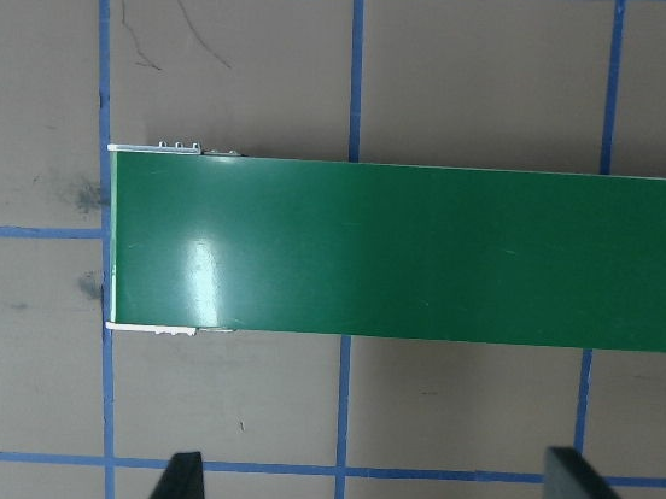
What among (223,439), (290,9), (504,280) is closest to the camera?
(504,280)

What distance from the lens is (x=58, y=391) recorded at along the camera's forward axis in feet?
1.866

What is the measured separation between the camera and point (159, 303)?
0.489 metres

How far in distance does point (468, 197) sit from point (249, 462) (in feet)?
1.138

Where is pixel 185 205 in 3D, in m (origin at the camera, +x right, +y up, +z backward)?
(-0.127, 0.038, -0.480)

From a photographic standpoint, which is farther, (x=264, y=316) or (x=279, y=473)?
(x=279, y=473)

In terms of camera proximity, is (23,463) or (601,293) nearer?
(601,293)

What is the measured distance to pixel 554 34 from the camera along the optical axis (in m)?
0.530

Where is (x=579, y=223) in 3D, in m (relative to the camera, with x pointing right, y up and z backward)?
(0.210, 0.022, -0.478)

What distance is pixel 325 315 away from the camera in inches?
19.19

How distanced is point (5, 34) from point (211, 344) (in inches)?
14.21

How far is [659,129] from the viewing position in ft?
1.760

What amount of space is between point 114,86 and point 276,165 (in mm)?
196

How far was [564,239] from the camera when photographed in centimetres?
47.9

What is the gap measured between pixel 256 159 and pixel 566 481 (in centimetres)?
38.7

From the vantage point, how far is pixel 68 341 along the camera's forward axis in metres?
0.564

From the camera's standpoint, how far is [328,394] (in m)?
0.565

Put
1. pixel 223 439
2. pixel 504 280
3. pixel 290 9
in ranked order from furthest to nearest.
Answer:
1. pixel 223 439
2. pixel 290 9
3. pixel 504 280

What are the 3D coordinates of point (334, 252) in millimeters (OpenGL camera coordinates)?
(2, -3, -482)

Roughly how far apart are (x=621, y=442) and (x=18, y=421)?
24.43 inches

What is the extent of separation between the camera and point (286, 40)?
534 mm

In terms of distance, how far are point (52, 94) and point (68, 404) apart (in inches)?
12.28
